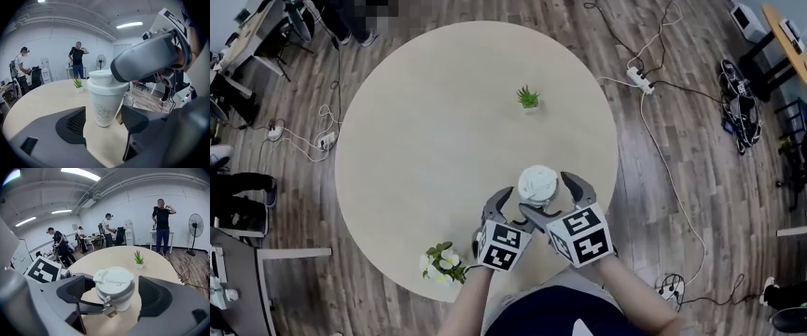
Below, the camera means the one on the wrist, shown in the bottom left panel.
the point at (126, 216) depth value	206 centimetres.
the point at (140, 250) camera depth	53 centimetres.
farther from camera (the lid at (113, 279) vs the point at (94, 235))	The point at (94, 235).
farthest of the point at (87, 249) and the point at (141, 224)	The point at (87, 249).
distance between the point at (140, 250) and the lid at (113, 279)	57 centimetres.
